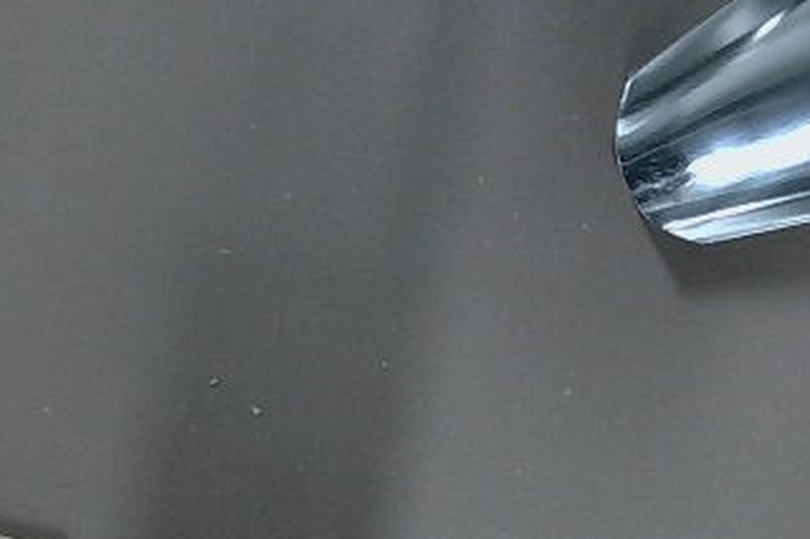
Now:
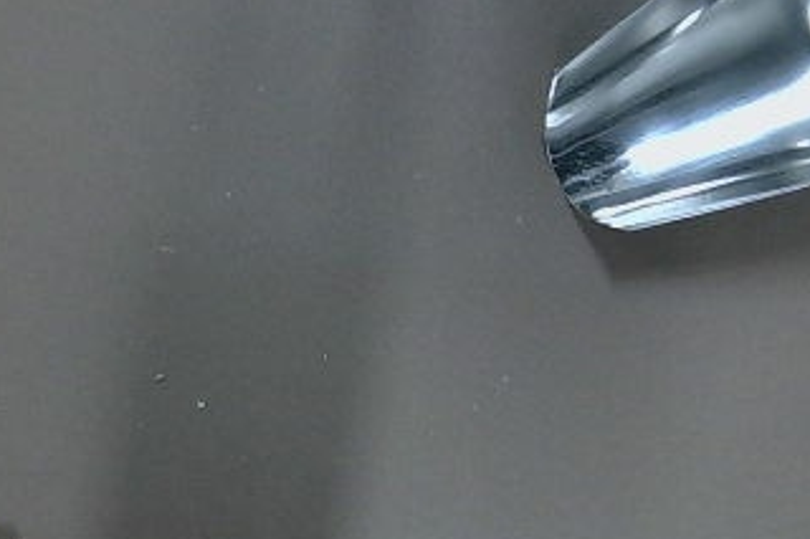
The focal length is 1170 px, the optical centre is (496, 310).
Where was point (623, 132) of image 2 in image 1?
[698, 141]
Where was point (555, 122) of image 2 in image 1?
[627, 129]
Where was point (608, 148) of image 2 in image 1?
[681, 156]
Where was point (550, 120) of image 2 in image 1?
[621, 126]
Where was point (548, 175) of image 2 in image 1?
[617, 182]
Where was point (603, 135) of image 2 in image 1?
[676, 143]
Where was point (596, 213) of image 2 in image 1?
[667, 225]
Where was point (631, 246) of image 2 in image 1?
[703, 259]
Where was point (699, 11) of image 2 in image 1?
[781, 15]
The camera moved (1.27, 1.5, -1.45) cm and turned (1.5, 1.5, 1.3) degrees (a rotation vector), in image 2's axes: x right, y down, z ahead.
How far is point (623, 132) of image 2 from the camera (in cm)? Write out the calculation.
Match in image 1: (698, 141)
Lens distortion: small
Corrected for the turn = (698, 141) rotated by (-1.5, -1.5, -1.3) degrees = (662, 169)
Shift in x = 662 - 623 = 39 px
Pixels from centre = 662 - 496 = 166 px
Depth = (focal length × move right - pixels from centre × move ahead) / shift = (1170 × 1.27 - 166 × (-1.45)) / 39 = (1485.9 - (-240.7)) / 39 = 1726.6 / 39 = 44.3 cm
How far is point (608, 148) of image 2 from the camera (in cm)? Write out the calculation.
Match in image 1: (681, 156)
Lens distortion: small
Corrected for the turn = (681, 156) rotated by (-1.5, -1.5, -1.3) degrees = (646, 184)
Shift in x = 646 - 608 = 38 px
Pixels from centre = 646 - 496 = 150 px
Depth = (focal length × move right - pixels from centre × move ahead) / shift = (1170 × 1.27 - 150 × (-1.45)) / 38 = (1485.9 - (-217.5)) / 38 = 1703.4 / 38 = 44.8 cm
